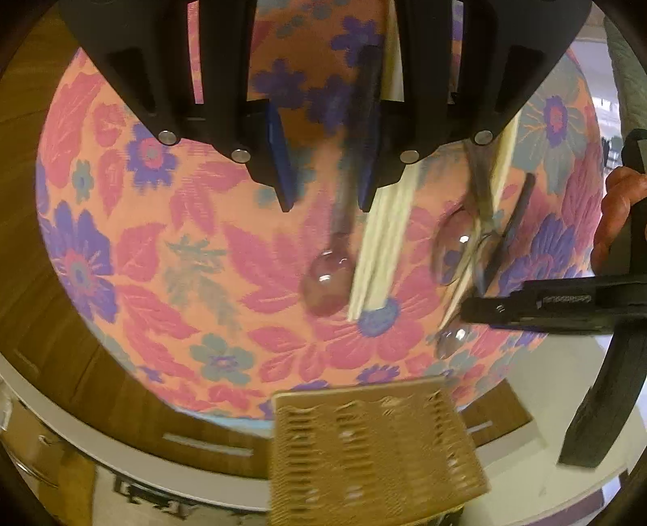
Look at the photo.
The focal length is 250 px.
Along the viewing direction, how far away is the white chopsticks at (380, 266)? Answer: It's 5.9 in away.
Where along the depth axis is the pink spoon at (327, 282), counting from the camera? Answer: About 6.2 in from the camera.
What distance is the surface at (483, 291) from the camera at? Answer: It's about 6.7 in away.
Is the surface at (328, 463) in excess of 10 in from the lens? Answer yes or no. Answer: no
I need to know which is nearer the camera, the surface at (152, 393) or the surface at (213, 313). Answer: The surface at (213, 313) is the nearer one.
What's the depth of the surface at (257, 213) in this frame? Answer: About 5.2 in from the camera.
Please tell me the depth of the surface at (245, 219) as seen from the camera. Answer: About 5.2 in.
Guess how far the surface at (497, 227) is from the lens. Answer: 5.8 in or so.
